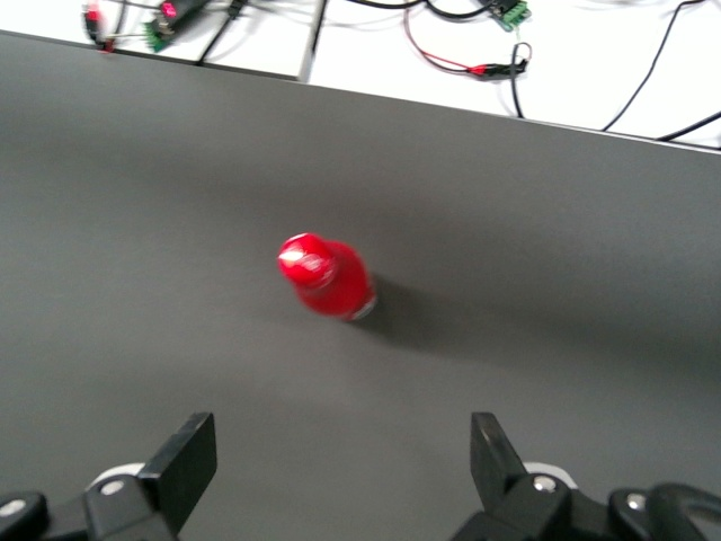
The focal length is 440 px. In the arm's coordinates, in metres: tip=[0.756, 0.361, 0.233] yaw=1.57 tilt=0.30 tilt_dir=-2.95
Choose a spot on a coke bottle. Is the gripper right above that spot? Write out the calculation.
Coke bottle: at (327, 277)
Spot straight below the gripper: (373, 373)
Error right in the picture ≈ -0.015 m
Error up in the picture ≈ 0.063 m
Picture right, in the arm's axes = (cos(yaw), sin(yaw)) = (cos(1.57), sin(1.57)) = (0.001, 1.000)
Picture up, in the arm's axes = (-sin(yaw), cos(yaw)) = (-1.000, 0.001)
Move = error right · picture right + error up · picture up = -0.015 · (0.001, 1.000) + 0.063 · (-1.000, 0.001) = (-0.063, -0.015) m
New position = tip + move = (0.756, 0.361) + (-0.063, -0.015) = (0.693, 0.346) m
Distance to move = √((-0.063)² + (-0.015)²) = 0.065 m
Lined up (within 0.02 m)? 0.065 ≥ 0.02, so no
